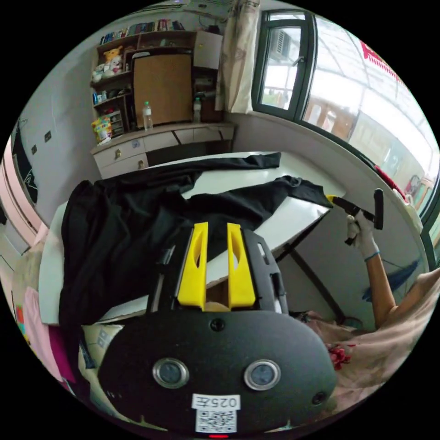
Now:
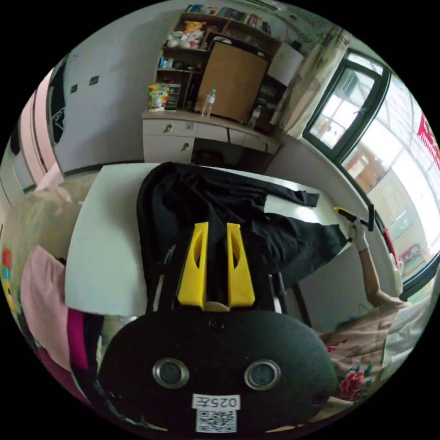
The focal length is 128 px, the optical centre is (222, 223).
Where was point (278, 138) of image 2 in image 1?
[230, 121]
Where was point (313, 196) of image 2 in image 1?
[272, 157]
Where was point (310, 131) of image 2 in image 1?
[262, 103]
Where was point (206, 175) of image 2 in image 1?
[121, 179]
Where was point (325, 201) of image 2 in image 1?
[296, 161]
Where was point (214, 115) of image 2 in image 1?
[157, 125]
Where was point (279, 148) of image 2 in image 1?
[235, 130]
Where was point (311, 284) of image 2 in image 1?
[321, 259]
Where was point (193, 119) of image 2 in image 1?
[137, 136]
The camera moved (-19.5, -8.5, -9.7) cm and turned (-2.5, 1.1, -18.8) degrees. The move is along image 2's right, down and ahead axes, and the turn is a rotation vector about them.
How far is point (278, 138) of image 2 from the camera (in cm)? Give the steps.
Same point in image 1: (230, 121)
Lens distortion: too large to triangulate
Estimated depth: about 112.9 cm
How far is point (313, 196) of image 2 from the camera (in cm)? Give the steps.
Same point in image 1: (272, 157)
Lens distortion: too large to triangulate
Estimated depth: about 56.7 cm
